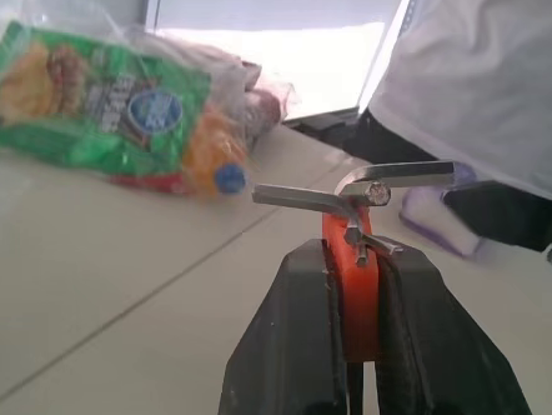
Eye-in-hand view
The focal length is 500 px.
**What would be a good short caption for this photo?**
Gripper holding a folding hex key set

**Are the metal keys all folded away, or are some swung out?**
Some are swung out

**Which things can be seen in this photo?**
A black gripper, an orange tool with metal hex keys, a green snack bag, clear plastic, white material and a purple and white object on a pale surface.

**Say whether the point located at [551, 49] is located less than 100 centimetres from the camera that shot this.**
yes

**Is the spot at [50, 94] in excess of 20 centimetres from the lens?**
yes

